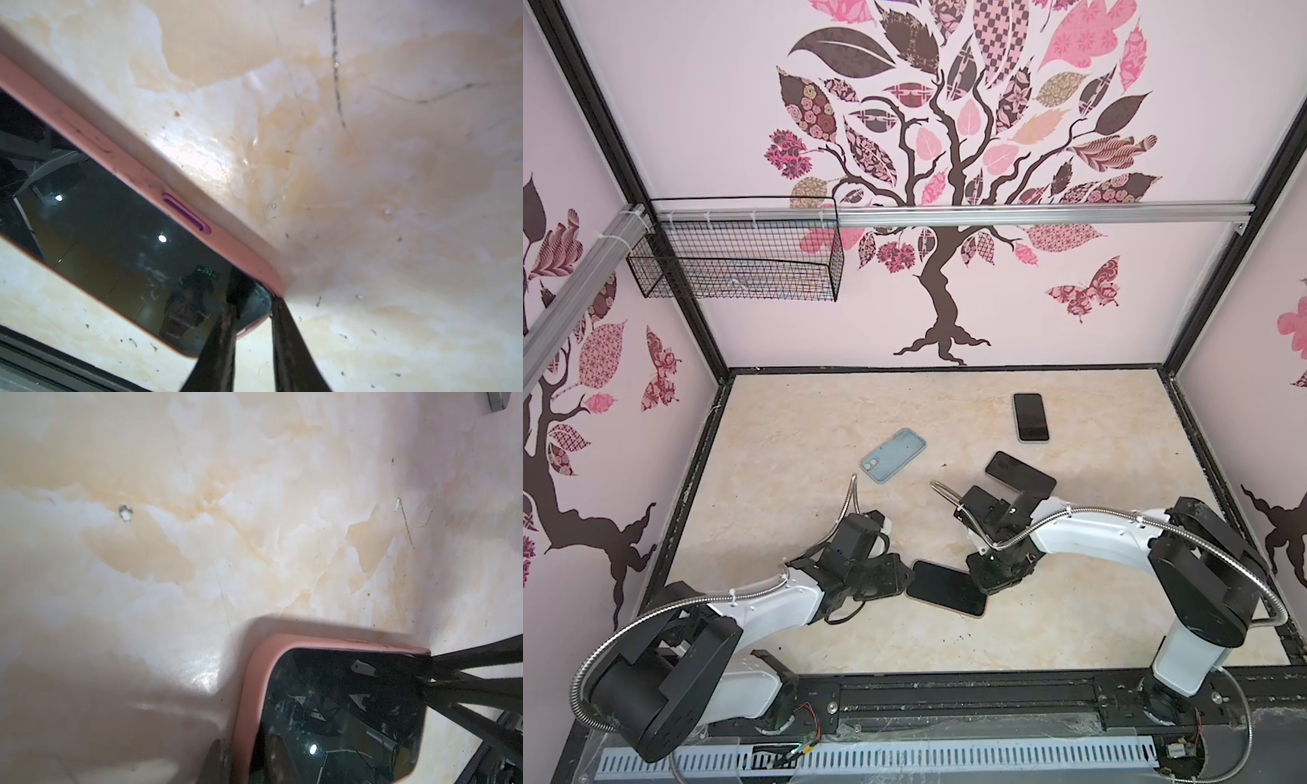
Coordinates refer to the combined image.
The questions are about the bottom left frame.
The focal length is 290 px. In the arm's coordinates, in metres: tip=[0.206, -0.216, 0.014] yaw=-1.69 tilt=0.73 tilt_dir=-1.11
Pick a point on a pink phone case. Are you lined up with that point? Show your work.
Pink phone case: pixel (245, 726)
Spot straight below the gripper: (243, 759)
Gap right in the image ≈ 0.000 m
Gap up in the image ≈ 0.010 m
Image right, in the arm's axes = (cos(yaw), sin(yaw)) = (cos(-1.69), sin(-1.69)) = (-0.119, -0.993)
Image up, in the arm's axes = (-sin(yaw), cos(yaw)) = (0.993, -0.119)
Move = gap right × image right + gap up × image up = 0.000 × (-0.119, -0.993) + 0.010 × (0.993, -0.119) = (0.010, -0.001) m
New position = tip + move = (0.206, -0.216) + (0.010, -0.001) = (0.216, -0.217) m
Distance to move = √(0.010² + (-0.001)²) = 0.010 m
Lined up (within 0.02 m)? 0.010 < 0.02, so yes
